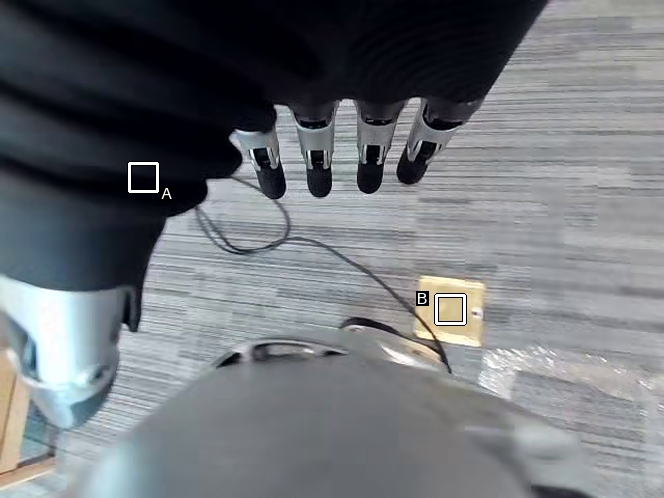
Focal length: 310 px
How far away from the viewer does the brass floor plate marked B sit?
21.4 inches
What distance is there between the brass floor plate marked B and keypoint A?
21.3 inches
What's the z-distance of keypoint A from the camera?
3.3 inches
